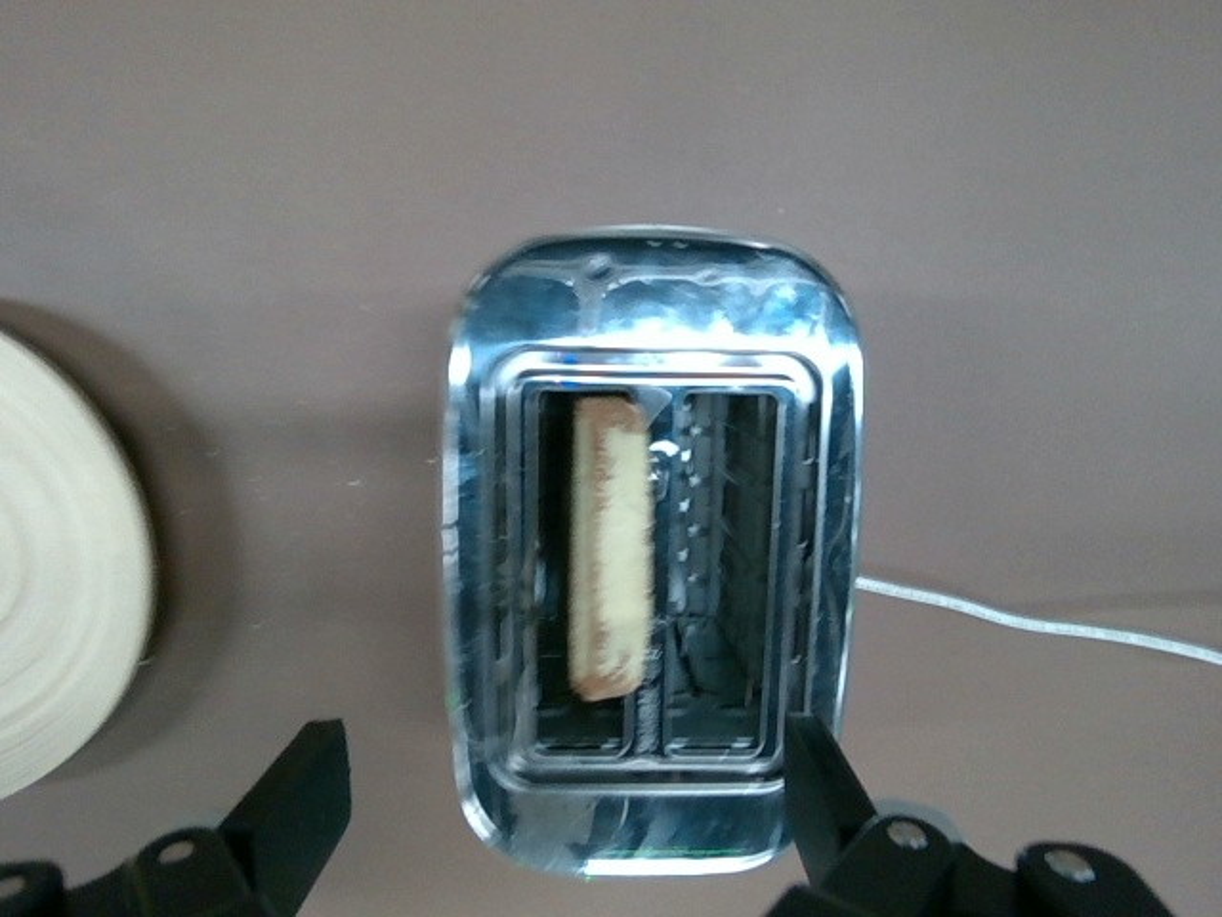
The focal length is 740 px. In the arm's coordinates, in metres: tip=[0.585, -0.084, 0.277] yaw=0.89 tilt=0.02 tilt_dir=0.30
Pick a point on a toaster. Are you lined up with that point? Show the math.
Toaster: at (650, 824)
Going straight down, the gripper lands at: (575, 614)
Gap right in the image ≈ 0.027 m
Gap up in the image ≈ -0.097 m
Image right, in the arm's axes = (cos(yaw), sin(yaw)) = (cos(0.89), sin(0.89)) = (0.629, 0.777)
Image up, in the arm's axes = (-sin(yaw), cos(yaw)) = (-0.777, 0.629)
Move = gap right · image right + gap up · image up = 0.027 · (0.629, 0.777) + (-0.097) · (-0.777, 0.629) = (0.092, -0.040) m
Target = tip + move = (0.585, -0.084) + (0.092, -0.040) = (0.677, -0.124) m
Distance to move = √(0.092² + (-0.040)²) = 0.100 m
Lined up (within 0.02 m)? 0.100 ≥ 0.02, so no
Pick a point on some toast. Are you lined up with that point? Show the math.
Toast: at (611, 572)
Going straight down, the gripper lands at: (575, 614)
Gap right in the image ≈ 0.012 m
Gap up in the image ≈ 0.016 m
Image right, in the arm's axes = (cos(yaw), sin(yaw)) = (cos(0.89), sin(0.89)) = (0.629, 0.777)
Image up, in the arm's axes = (-sin(yaw), cos(yaw)) = (-0.777, 0.629)
Move = gap right · image right + gap up · image up = 0.012 · (0.629, 0.777) + 0.016 · (-0.777, 0.629) = (-0.005, 0.019) m
Target = tip + move = (0.585, -0.084) + (-0.005, 0.019) = (0.580, -0.065) m
Distance to move = √((-0.005)² + 0.019²) = 0.01965 m
Lined up (within 0.02 m)? 0.01965 < 0.02, so yes
